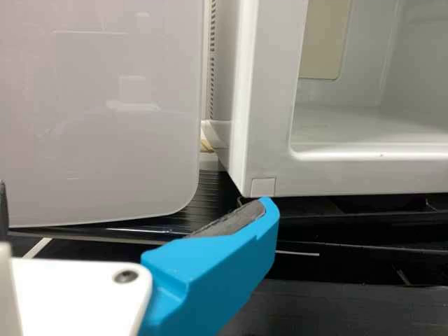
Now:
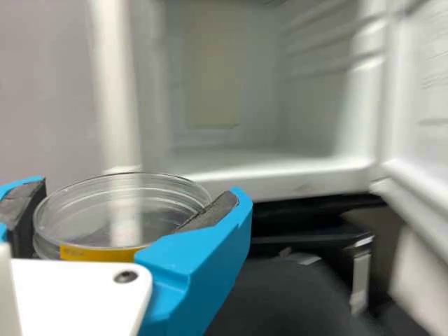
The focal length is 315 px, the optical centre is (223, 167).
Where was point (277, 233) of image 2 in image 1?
[432, 238]
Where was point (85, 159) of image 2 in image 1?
[188, 118]
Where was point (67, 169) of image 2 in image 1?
[166, 128]
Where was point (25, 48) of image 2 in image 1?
out of view
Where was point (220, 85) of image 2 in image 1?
[326, 26]
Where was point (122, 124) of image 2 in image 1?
[246, 72]
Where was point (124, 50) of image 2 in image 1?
out of view
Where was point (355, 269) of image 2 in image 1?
out of view
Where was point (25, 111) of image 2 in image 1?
[116, 45]
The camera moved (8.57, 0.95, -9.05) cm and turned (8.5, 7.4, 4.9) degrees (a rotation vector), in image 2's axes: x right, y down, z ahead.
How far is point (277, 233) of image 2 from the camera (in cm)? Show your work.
In image 1: (432, 238)
Lens distortion: small
Without the rotation = (432, 238) rotated by (-8.5, -7.4, -4.9) degrees = (391, 266)
Parallax in x = 391 − 277 = 114 px
Pixels from centre = 391 − 223 = 168 px
Depth = (focal length × move right − pixels from centre × move ahead) ÷ parallax = (315 × 8.57 − 168 × (-9.05)) ÷ 114 = (2699.55 − (-1520.4)) ÷ 114 = 4219.95 ÷ 114 = 37.0 cm
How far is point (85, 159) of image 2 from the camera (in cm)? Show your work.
In image 1: (188, 118)
Lens distortion: small
Without the rotation = (188, 118) rotated by (-8.5, -7.4, -4.9) degrees = (144, 169)
Parallax in x = 144 − 85 = 59 px
Pixels from centre = 144 − 223 = -79 px
Depth = (focal length × move right − pixels from centre × move ahead) ÷ parallax = (315 × 8.57 − (-79) × (-9.05)) ÷ 59 = (2699.55 − 714.95) ÷ 59 = 1984.6 ÷ 59 = 33.6 cm
